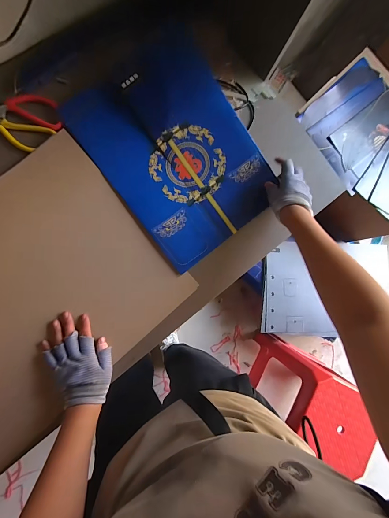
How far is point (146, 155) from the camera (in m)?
0.481
